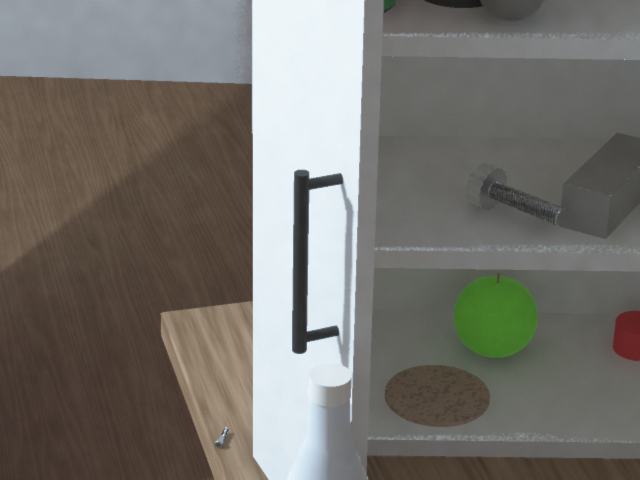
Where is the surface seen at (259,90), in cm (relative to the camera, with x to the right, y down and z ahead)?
(-4.6, -11.5, 139.2)

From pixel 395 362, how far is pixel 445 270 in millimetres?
115

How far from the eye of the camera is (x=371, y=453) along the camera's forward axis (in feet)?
5.189

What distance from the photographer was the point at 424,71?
5.390 feet

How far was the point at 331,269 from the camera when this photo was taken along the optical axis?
51.86 inches

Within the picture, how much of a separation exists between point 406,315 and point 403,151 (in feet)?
0.624

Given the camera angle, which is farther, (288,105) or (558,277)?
(558,277)

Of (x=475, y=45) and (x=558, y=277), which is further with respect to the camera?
(x=558, y=277)

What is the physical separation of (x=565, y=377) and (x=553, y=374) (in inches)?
0.45

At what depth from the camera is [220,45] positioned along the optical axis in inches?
168.74

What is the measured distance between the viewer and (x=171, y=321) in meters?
1.772

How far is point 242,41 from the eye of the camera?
4.279m

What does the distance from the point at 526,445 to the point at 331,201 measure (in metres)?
0.391

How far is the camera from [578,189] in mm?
1500

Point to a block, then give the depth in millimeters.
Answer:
(604,188), 1498 millimeters

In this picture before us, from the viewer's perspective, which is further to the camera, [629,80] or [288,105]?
[629,80]

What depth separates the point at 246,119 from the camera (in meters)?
4.154

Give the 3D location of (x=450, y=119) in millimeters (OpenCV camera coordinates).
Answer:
(120, -111, 1666)
